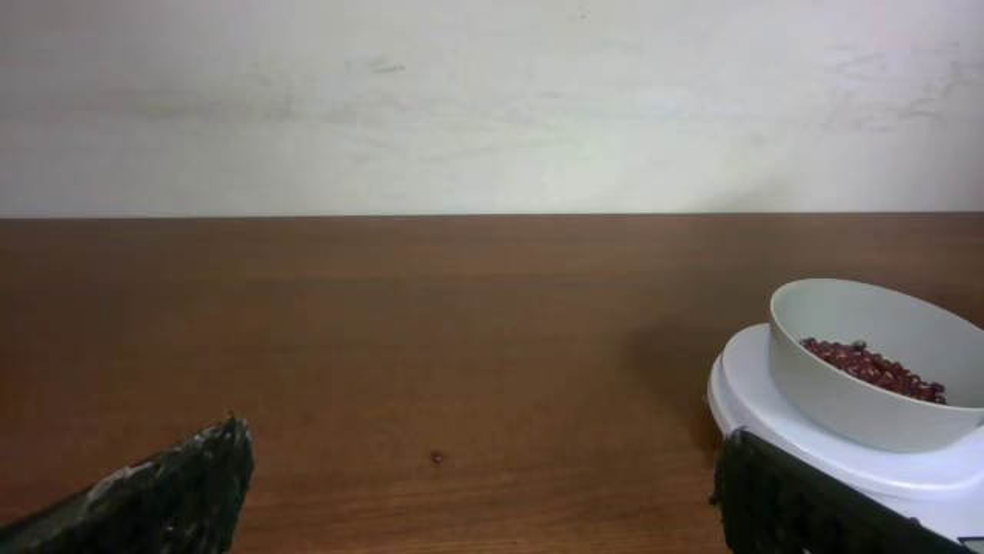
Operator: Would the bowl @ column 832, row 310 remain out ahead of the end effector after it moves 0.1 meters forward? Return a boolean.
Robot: True
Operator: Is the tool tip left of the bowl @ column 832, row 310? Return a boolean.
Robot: True
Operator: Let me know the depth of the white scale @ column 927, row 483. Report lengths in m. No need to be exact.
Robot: 0.25 meters
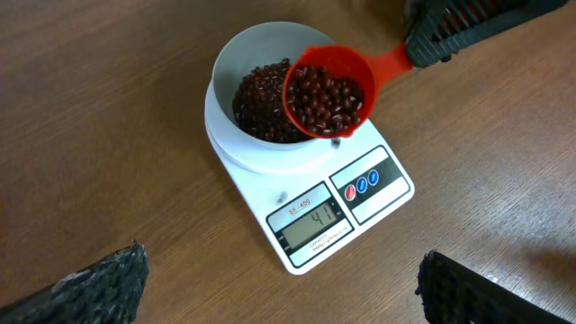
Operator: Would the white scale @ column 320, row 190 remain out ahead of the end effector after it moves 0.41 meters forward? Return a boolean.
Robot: False
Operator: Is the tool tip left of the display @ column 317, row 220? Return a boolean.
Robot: True
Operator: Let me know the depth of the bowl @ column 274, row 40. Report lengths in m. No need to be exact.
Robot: 0.28 meters
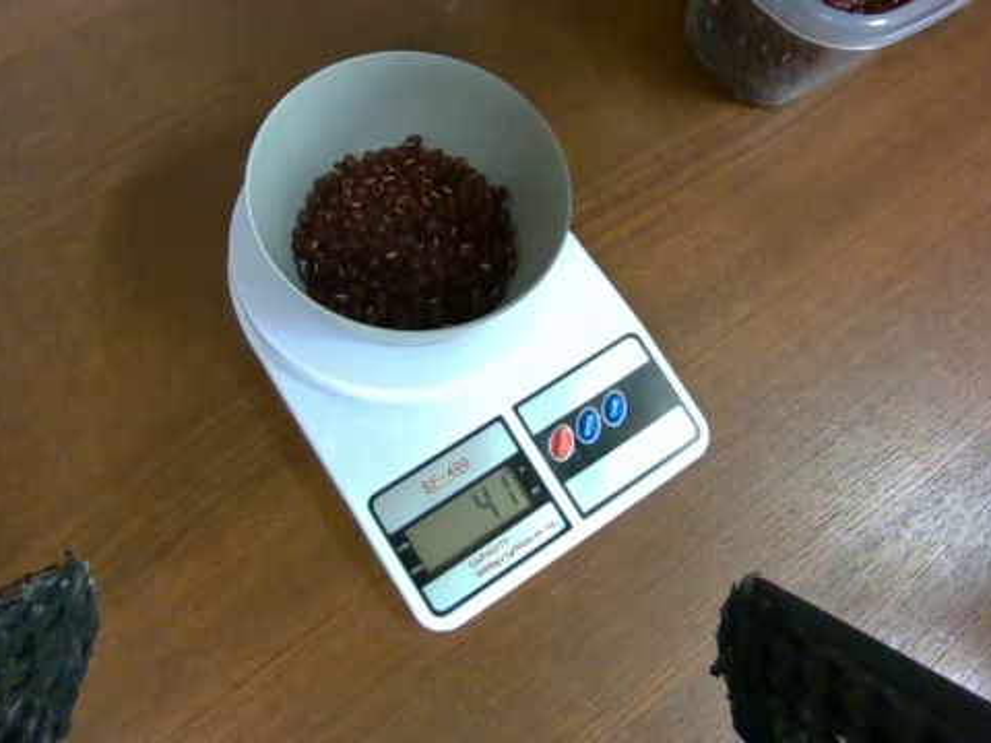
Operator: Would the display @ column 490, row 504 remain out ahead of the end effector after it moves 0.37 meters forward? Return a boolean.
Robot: False
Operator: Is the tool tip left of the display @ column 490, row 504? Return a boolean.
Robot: True
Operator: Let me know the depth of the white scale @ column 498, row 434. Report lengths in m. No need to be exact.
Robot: 0.28 meters
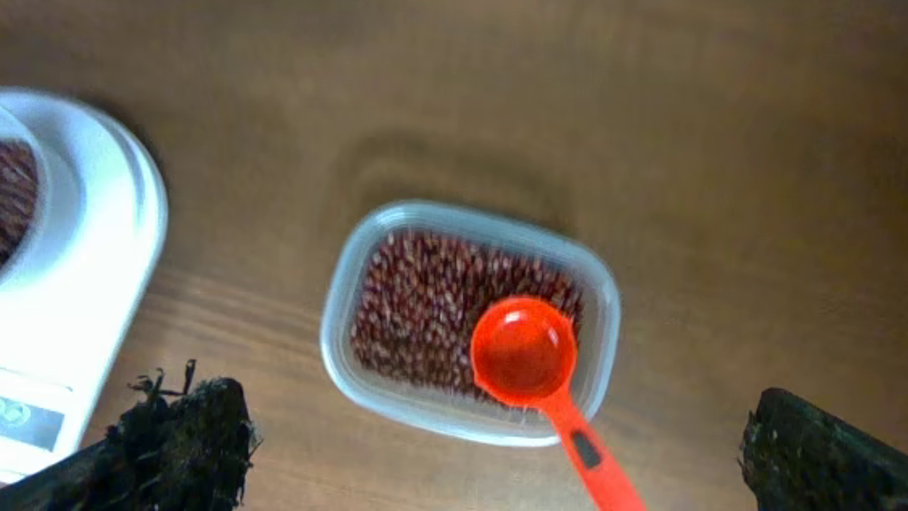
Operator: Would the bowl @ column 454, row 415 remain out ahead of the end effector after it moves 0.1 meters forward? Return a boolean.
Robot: True
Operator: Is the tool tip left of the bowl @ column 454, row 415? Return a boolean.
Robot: False
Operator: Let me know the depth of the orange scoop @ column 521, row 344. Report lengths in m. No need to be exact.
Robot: 0.31 meters
